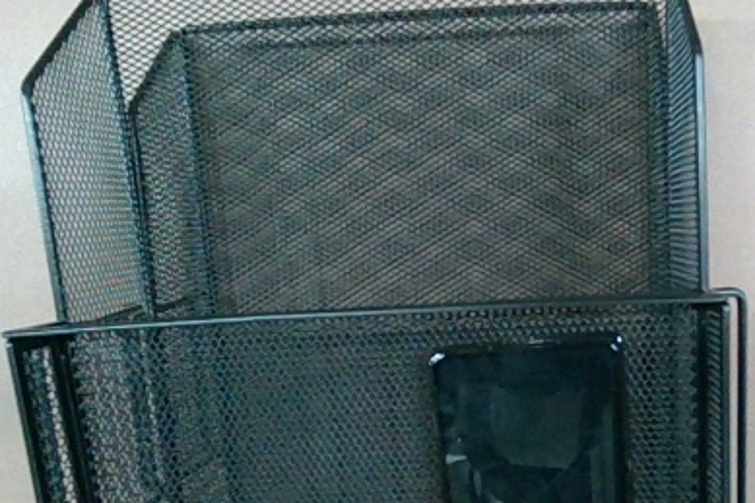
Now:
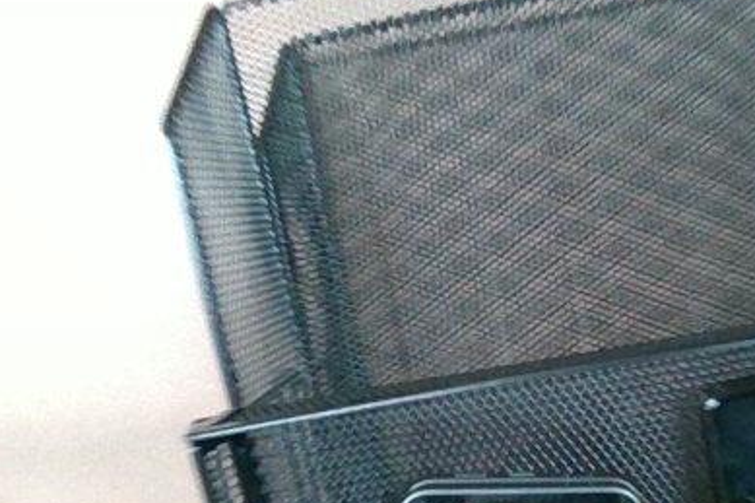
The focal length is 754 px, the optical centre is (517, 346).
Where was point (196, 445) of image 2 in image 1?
[11, 342]
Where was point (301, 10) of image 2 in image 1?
[191, 3]
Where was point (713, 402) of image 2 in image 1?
[436, 360]
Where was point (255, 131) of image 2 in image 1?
[124, 101]
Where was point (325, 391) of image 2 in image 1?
[169, 329]
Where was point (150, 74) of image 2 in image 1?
hidden
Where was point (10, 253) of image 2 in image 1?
out of view
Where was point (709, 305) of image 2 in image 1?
[520, 291]
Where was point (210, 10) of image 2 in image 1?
out of view
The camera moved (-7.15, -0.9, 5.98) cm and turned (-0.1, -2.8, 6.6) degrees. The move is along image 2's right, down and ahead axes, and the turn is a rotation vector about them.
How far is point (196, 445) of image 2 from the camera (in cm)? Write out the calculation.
Same point in image 1: (11, 342)
Lens distortion: small
With the camera's turn undone = (11, 342) rotated by (0.1, 2.8, -6.6) degrees = (65, 395)
Parallax in x = 65 − 196 = -131 px
Pixels from centre = 65 − 517 = -452 px
Depth = (focal length × move right − pixels from centre × move ahead) / parallax = (754 × (-7.15) − (-452) × 5.98) / (-131) = (-5391.1 − (-2702.96)) / (-131) = -2688.14 / (-131) = 20.5 cm
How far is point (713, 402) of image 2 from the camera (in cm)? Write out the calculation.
Same point in image 1: (436, 360)
Lens distortion: small
With the camera's turn undone = (436, 360) rotated by (0.1, 2.8, -6.6) degrees = (475, 366)
Parallax in x = 475 − 713 = -238 px
Pixels from centre = 475 − 517 = -42 px
Depth = (focal length × move right − pixels from centre × move ahead) / parallax = (754 × (-7.15) − (-42) × 5.98) / (-238) = (-5391.1 − (-251.16)) / (-238) = -5139.94 / (-238) = 21.6 cm
